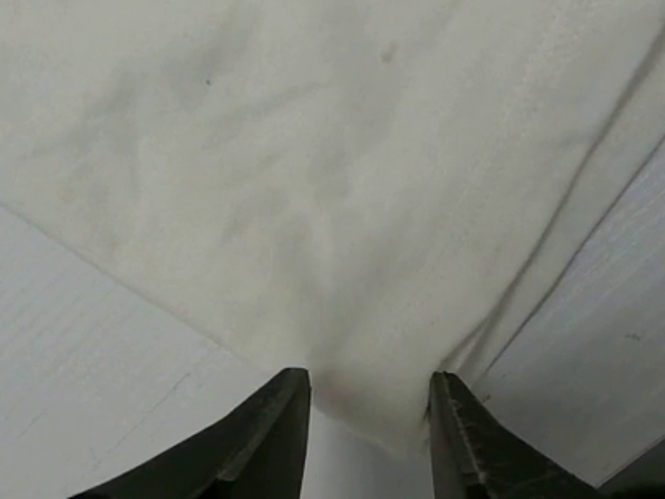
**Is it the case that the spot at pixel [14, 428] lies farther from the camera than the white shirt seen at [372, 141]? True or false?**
True.

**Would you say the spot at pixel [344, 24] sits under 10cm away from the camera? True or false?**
False.

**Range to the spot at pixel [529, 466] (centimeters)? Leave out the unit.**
8.5

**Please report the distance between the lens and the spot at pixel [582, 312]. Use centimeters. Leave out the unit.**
15.2

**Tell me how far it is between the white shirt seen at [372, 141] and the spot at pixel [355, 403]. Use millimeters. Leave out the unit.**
66

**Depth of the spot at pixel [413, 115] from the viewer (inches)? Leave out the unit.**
6.1

